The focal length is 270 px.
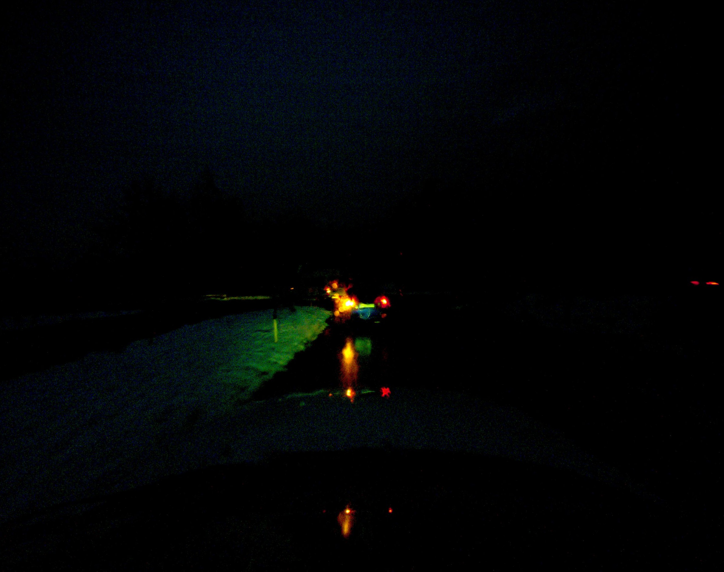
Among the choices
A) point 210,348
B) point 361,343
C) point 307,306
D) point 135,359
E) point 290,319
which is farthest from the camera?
point 307,306

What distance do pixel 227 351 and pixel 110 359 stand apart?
2.01 m

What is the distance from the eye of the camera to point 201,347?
5.88 m

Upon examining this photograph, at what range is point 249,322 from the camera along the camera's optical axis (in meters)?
9.39

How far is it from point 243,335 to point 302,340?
1.65 meters

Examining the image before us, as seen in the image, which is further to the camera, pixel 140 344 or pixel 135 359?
pixel 140 344

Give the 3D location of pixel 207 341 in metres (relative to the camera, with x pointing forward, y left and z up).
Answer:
(6.49, 3.82, -1.36)

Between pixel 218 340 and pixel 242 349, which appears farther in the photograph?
pixel 218 340

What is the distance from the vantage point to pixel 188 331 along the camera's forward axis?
26.4ft

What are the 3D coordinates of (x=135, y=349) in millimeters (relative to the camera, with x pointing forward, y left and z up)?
(5755, 4923, -1367)

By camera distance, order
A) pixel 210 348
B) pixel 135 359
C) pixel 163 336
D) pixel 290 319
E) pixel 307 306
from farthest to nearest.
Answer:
pixel 307 306, pixel 290 319, pixel 163 336, pixel 210 348, pixel 135 359

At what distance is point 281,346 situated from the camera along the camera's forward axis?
630 cm

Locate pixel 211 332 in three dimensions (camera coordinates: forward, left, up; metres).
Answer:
(7.55, 4.35, -1.32)

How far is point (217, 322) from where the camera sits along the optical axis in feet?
31.8

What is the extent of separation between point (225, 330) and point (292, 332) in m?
1.89

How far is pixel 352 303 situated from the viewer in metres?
9.64

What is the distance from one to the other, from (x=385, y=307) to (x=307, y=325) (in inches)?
110

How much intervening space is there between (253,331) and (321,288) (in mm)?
12260

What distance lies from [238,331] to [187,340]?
1.34 metres

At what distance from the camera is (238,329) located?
801 cm

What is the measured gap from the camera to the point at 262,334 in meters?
7.52

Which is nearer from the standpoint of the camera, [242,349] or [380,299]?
[242,349]

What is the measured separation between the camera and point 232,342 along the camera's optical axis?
20.8ft
